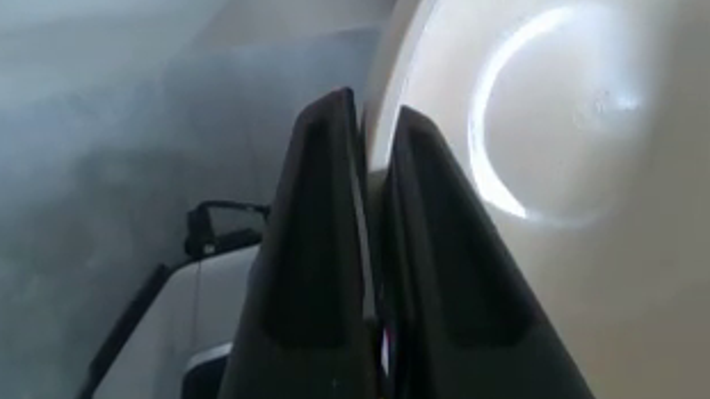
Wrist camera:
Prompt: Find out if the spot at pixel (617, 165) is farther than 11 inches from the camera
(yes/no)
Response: no

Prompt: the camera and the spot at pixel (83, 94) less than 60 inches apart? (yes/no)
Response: yes

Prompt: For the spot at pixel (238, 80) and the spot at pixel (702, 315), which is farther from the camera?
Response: the spot at pixel (238, 80)

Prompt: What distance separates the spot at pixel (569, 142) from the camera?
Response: 6.7 inches

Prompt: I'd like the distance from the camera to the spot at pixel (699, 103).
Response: 6.8 inches

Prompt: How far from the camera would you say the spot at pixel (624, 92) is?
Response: 6.7 inches

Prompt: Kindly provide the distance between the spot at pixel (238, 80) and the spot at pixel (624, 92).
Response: 33.8 inches

